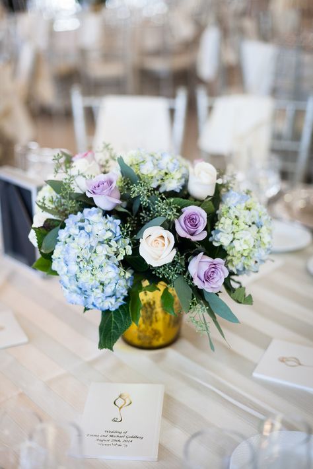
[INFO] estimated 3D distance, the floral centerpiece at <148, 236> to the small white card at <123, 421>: 0.3 m
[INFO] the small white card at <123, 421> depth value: 1.2 m
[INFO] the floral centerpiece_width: 0.4 m
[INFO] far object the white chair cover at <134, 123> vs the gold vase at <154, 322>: The white chair cover
